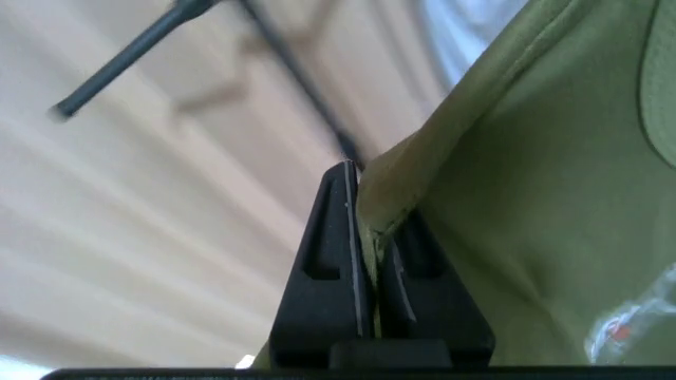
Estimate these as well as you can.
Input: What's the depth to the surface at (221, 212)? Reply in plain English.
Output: I'd estimate 88.0 centimeters.
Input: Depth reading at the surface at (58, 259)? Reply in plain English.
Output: Depth: 86.4 centimeters.
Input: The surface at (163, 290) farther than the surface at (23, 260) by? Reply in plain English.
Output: By about 15.4 centimeters.
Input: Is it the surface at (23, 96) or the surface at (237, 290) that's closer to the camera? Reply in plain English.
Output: The surface at (23, 96) is nearer.
